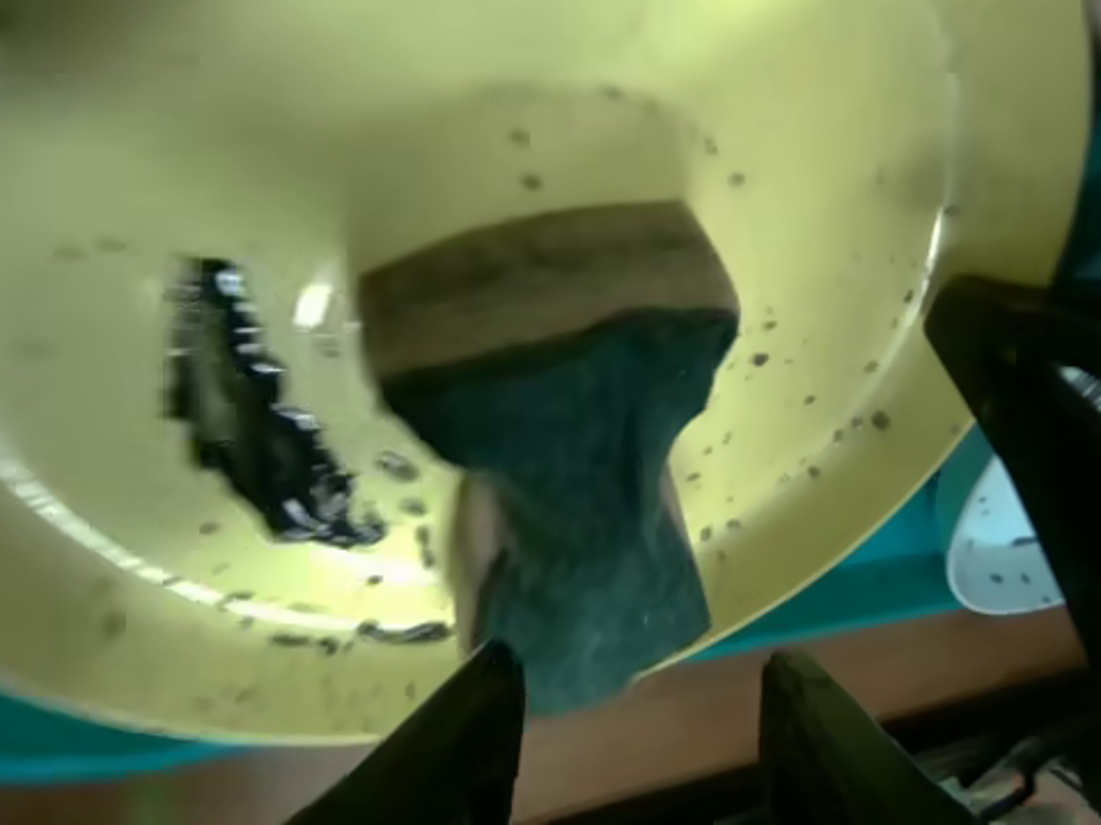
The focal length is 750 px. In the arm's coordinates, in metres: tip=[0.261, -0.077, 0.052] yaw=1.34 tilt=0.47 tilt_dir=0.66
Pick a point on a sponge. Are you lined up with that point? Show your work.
Sponge: pixel (572, 459)
Going straight down, the gripper lands at: (586, 556)
Error right in the image ≈ 0.000 m
Error up in the image ≈ 0.017 m
Image right, in the arm's axes = (cos(yaw), sin(yaw)) = (cos(1.34), sin(1.34)) = (0.229, 0.973)
Image up, in the arm's axes = (-sin(yaw), cos(yaw)) = (-0.973, 0.229)
Move = error right * image right + error up * image up = 0.000 * (0.229, 0.973) + 0.017 * (-0.973, 0.229) = (-0.017, 0.004) m
Target = tip + move = (0.261, -0.077) + (-0.017, 0.004) = (0.244, -0.073) m
Length of the move = sqrt((-0.017)^2 + 0.004^2) = 0.017 m
Lined up (within 0.02 m)? 0.017 < 0.02, so yes
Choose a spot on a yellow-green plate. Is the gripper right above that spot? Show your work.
Yellow-green plate: pixel (113, 273)
Going straight down, the gripper lands at: (586, 556)
Error right in the image ≈ -0.051 m
Error up in the image ≈ 0.037 m
Image right, in the arm's axes = (cos(yaw), sin(yaw)) = (cos(1.34), sin(1.34)) = (0.229, 0.973)
Image up, in the arm's axes = (-sin(yaw), cos(yaw)) = (-0.973, 0.229)
Move = error right * image right + error up * image up = -0.051 * (0.229, 0.973) + 0.037 * (-0.973, 0.229) = (-0.048, -0.041) m
Target = tip + move = (0.261, -0.077) + (-0.048, -0.041) = (0.213, -0.118) m
Length of the move = sqrt((-0.048)^2 + (-0.041)^2) = 0.063 m
Lined up (within 0.02 m)? 0.063 >= 0.02, so no
